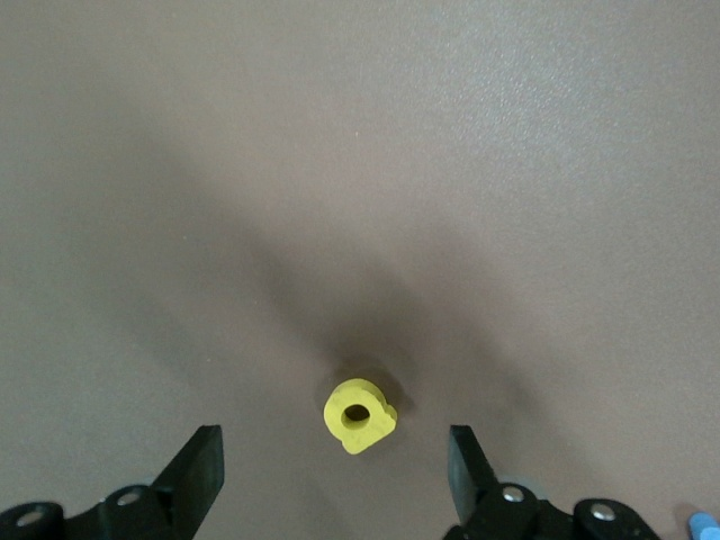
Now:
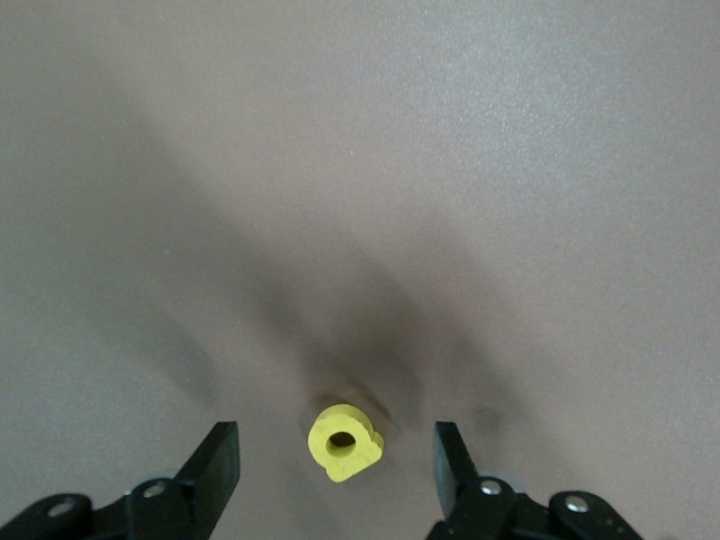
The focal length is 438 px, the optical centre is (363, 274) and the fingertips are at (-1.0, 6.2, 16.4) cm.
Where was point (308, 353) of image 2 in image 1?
[322, 330]
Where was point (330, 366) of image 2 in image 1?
[343, 343]
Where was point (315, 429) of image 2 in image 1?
[330, 402]
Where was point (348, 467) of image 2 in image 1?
[363, 439]
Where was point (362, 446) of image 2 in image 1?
[376, 418]
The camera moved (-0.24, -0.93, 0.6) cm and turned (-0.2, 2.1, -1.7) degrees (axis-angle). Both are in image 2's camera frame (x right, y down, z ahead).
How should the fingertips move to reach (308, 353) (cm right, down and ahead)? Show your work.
In image 1: (322, 330)
Lens distortion: small
Without the rotation = (322, 330) rotated by (0.2, -2.1, 1.7) degrees = (304, 327)
Parallax in y = 327 - 353 = -26 px
Pixels from centre = 327 - 274 = 53 px
Depth = (focal length * move down - pixels from centre * move ahead) / parallax = (438 * (-0.93) - 53 * 0.6) / (-26) = (-407.34 - 31.8) / (-26) = -439.14 / (-26) = 16.9 cm
Right of the camera = (x - centre x) * depth / focal length = (308 - 363) * 16.9 / 438 = -2.1 cm
Down from the camera = (y - centre y) * depth / focal length = (353 - 274) * 16.9 / 438 = 3.0 cm
Offset = (right, down, depth) - fingertips = (-2.1, 3.0, 16.9) - (-1.0, 6.2, 16.4) = (-1.1, -3.2, 0.5) cm
Between the fingers? no
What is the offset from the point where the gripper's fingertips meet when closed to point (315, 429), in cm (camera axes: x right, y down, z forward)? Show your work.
In image 1: (330, 402)
Lens distortion: small
Without the rotation = (330, 402) rotated by (0.2, -2.1, 1.7) degrees = (310, 400)
Parallax in y = 400 - 429 = -29 px
Pixels from centre = 400 - 274 = 126 px
Depth = (focal length * move down - pixels from centre * move ahead) / parallax = (438 * (-0.93) - 126 * 0.6) / (-29) = (-407.34 - 75.6) / (-29) = -482.94 / (-29) = 16.7 cm
Right of the camera = (x - centre x) * depth / focal length = (315 - 363) * 16.7 / 438 = -1.8 cm
Down from the camera = (y - centre y) * depth / focal length = (429 - 274) * 16.7 / 438 = 5.9 cm
Offset = (right, down, depth) - fingertips = (-1.8, 5.9, 16.7) - (-1.0, 6.2, 16.4) = (-0.8, -0.3, 0.3) cm
Between the fingers? yes
